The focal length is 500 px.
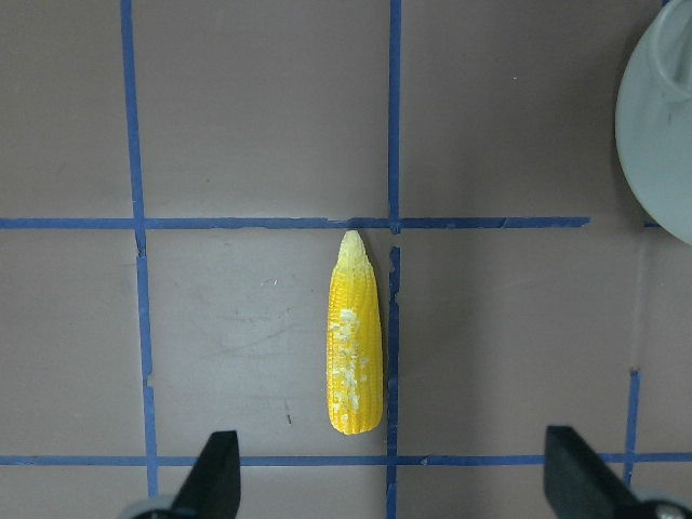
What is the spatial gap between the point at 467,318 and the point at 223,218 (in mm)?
252

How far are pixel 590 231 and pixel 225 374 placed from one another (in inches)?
14.82

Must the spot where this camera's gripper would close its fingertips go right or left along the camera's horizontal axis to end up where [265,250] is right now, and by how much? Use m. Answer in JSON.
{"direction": "left", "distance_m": 0.091}

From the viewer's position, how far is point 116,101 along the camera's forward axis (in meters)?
0.454

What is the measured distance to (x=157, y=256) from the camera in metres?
0.474

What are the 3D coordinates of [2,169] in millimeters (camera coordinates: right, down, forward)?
(-319, -85, 461)

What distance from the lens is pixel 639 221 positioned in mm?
474

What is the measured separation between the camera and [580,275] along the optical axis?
18.90 inches

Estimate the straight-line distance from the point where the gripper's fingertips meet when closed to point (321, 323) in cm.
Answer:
32.7

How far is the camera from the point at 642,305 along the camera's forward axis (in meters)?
0.485

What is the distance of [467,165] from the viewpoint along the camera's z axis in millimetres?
465

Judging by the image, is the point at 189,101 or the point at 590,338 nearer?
the point at 189,101

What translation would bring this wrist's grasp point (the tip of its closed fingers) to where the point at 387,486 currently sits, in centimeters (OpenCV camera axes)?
(2.7, 17.0, 34.8)

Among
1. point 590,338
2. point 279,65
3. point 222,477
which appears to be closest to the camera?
point 222,477

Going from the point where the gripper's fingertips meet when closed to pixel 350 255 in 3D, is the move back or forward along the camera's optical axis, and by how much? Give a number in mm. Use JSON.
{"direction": "forward", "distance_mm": 296}

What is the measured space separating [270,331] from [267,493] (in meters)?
0.169

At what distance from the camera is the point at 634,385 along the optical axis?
19.52 inches

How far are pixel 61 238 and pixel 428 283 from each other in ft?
1.147

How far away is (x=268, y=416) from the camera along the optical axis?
497 mm

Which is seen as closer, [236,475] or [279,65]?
[236,475]

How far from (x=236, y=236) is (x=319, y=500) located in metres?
0.279

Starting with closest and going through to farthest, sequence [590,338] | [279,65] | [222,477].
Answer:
[222,477] < [279,65] < [590,338]

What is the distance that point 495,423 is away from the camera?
50.0 centimetres

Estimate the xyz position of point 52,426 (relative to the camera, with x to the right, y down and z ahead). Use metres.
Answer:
(-0.294, 0.164, 0.495)

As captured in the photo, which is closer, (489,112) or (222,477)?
(222,477)

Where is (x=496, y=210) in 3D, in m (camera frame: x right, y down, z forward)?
(0.139, -0.048, 0.471)

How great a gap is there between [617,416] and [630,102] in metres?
0.302
